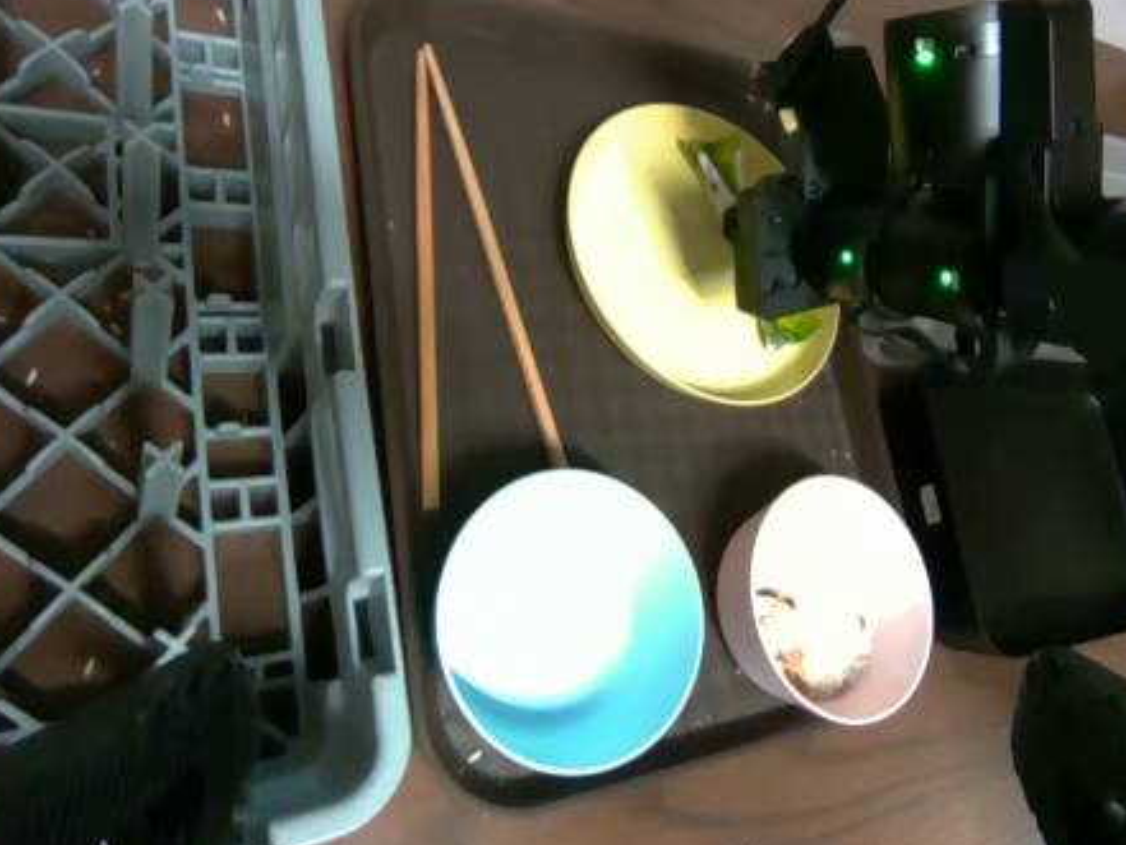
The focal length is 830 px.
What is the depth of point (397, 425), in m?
0.37
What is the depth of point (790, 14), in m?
0.61
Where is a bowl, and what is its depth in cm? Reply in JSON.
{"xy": [570, 590], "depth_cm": 37.7}
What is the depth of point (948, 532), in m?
0.48
